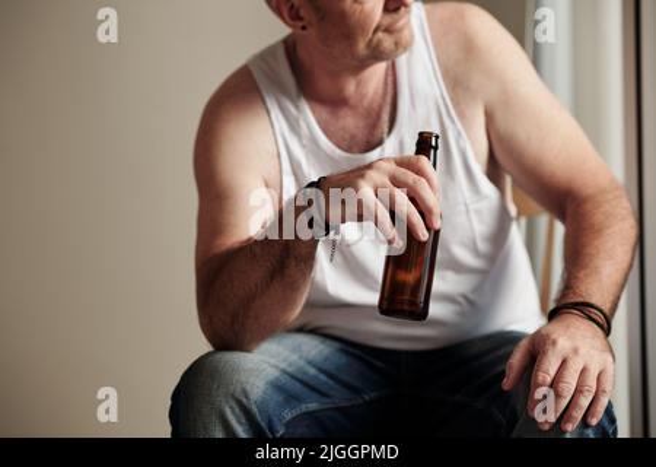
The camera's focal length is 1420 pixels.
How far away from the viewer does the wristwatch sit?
Roughly 1.63 meters from the viewpoint.
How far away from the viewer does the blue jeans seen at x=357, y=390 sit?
Roughly 1.78 meters from the viewpoint.
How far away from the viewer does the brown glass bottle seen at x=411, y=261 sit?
Roughly 1.65 meters from the viewpoint.
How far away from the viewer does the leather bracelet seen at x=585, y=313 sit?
Roughly 1.63 meters from the viewpoint.
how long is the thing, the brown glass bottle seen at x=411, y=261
0.22 meters or so.
